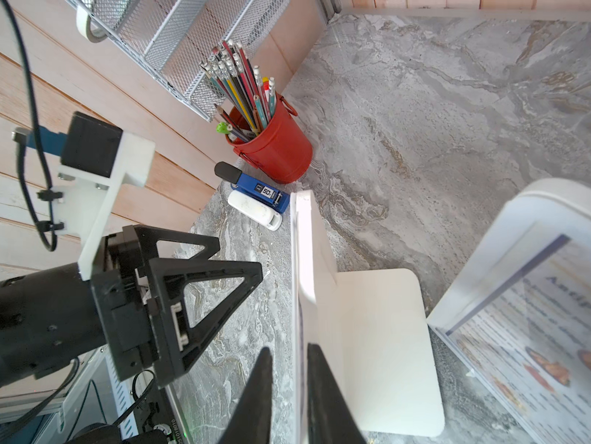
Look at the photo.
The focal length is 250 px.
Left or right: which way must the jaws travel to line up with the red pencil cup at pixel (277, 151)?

left

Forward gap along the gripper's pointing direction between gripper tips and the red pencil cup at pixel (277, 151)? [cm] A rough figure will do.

about 31 centimeters

